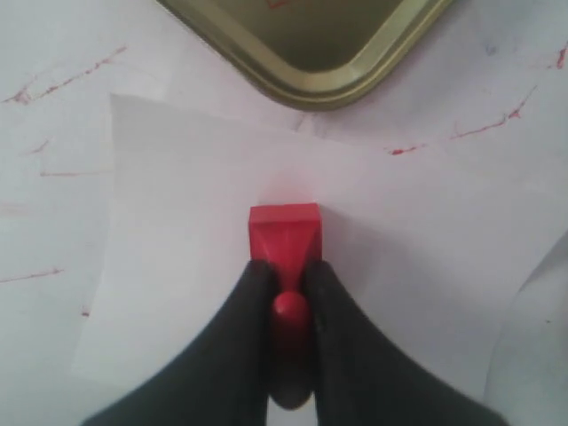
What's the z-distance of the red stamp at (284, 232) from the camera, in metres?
0.113 m

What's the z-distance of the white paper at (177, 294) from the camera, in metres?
0.157 m

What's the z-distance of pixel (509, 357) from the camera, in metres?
0.160 m

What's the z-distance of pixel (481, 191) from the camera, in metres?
0.146 m

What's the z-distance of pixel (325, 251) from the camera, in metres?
0.152 m

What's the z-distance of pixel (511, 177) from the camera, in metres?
0.144 m

